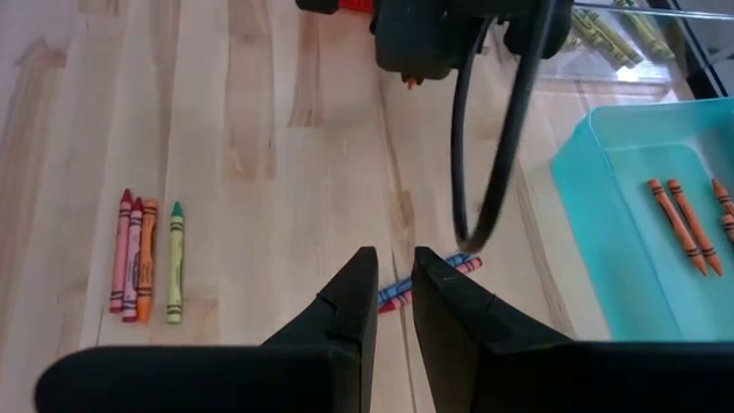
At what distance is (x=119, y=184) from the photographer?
0.290 meters

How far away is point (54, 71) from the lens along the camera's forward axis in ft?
1.039

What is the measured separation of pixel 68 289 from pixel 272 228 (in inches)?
5.70

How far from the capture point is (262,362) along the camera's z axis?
0.035 m

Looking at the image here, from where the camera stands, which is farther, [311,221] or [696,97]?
[696,97]

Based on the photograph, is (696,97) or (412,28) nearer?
(412,28)

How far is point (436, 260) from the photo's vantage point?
0.097 metres

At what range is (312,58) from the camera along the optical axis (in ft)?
1.178

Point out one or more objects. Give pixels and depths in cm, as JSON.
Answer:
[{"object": "red crayon", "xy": [470, 265], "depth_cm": 30.4}]

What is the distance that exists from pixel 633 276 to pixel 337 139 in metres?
0.250

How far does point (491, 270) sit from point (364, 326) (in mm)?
264

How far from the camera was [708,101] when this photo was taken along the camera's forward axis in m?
0.322

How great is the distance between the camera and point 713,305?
32.1 centimetres

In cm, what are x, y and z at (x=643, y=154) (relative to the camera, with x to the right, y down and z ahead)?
(27.2, -5.1, 37.0)

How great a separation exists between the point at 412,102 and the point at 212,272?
8.98 inches

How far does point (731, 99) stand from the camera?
32.3cm

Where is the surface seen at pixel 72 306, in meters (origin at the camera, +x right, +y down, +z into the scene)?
(-0.202, 0.069, 0.256)

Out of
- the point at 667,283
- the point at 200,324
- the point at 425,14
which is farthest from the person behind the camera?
the point at 667,283
